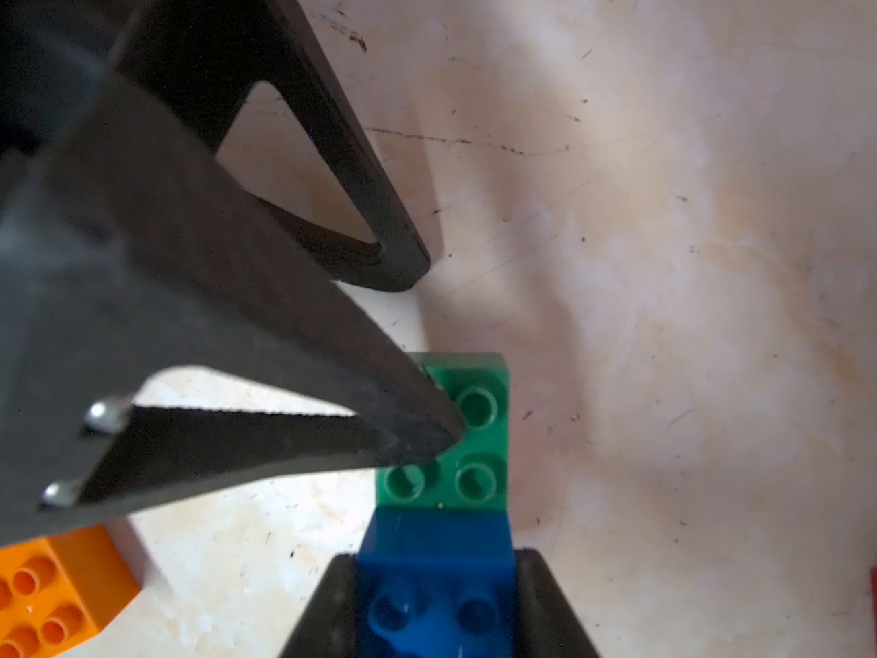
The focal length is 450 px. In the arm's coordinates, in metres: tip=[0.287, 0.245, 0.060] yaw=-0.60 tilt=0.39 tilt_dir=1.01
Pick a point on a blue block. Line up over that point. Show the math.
Blue block: pixel (433, 610)
Where the gripper would land: (431, 595)
Gap right in the picture: about 0.001 m
Gap up in the picture: about 0.003 m
Picture right, in the arm's axes = (cos(yaw), sin(yaw)) = (cos(-0.60), sin(-0.60)) = (0.825, -0.565)
Picture up, in the arm's axes = (-sin(yaw), cos(yaw)) = (0.565, 0.825)
Move = gap right * picture right + gap up * picture up = 0.001 * (0.825, -0.565) + 0.003 * (0.565, 0.825) = (0.003, 0.002) m
Target = tip + move = (0.287, 0.245) + (0.003, 0.002) = (0.290, 0.247) m
Distance to move = sqrt(0.003^2 + 0.002^2) = 0.004 m
Lined up before the move (within 0.02 m)? 0.004 < 0.02, so yes
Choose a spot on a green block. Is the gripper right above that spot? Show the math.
Green block: pixel (475, 428)
Where the gripper would land: (431, 595)
Gap right in the picture: about 0.010 m
Gap up in the picture: about 0.031 m
Picture right, in the arm's axes = (cos(yaw), sin(yaw)) = (cos(-0.60), sin(-0.60)) = (0.825, -0.565)
Picture up, in the arm's axes = (-sin(yaw), cos(yaw)) = (0.565, 0.825)
Move = gap right * picture right + gap up * picture up = 0.010 * (0.825, -0.565) + 0.031 * (0.565, 0.825) = (0.026, 0.020) m
Target = tip + move = (0.287, 0.245) + (0.026, 0.020) = (0.313, 0.265) m
Distance to move = sqrt(0.026^2 + 0.020^2) = 0.033 m
Lined up (within 0.02 m)? 0.033 >= 0.02, so no
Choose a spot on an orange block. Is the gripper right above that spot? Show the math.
Orange block: pixel (38, 603)
Where the gripper would land: (431, 595)
Gap right in the picture: about -0.121 m
Gap up in the picture: about -0.029 m
Picture right, in the arm's axes = (cos(yaw), sin(yaw)) = (cos(-0.60), sin(-0.60)) = (0.825, -0.565)
Picture up, in the arm's axes = (-sin(yaw), cos(yaw)) = (0.565, 0.825)
Move = gap right * picture right + gap up * picture up = -0.121 * (0.825, -0.565) + (-0.029) * (0.565, 0.825) = (-0.116, 0.044) m
Target = tip + move = (0.287, 0.245) + (-0.116, 0.044) = (0.171, 0.289) m
Distance to move = sqrt((-0.116)^2 + 0.044^2) = 0.124 m
Lined up (within 0.02 m)? 0.124 >= 0.02, so no
